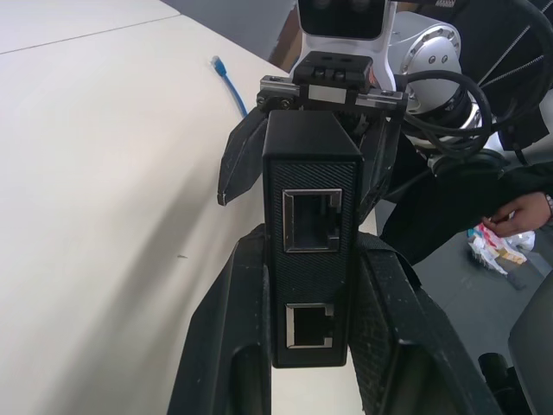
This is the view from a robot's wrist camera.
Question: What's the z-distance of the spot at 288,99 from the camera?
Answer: Depth: 169 mm.

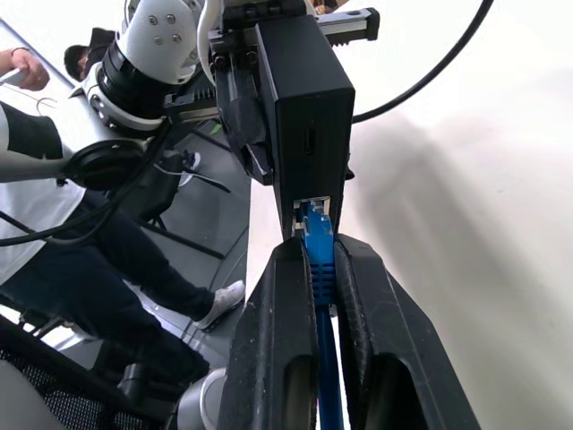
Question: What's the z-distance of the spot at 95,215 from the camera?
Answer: Depth: 288 mm.

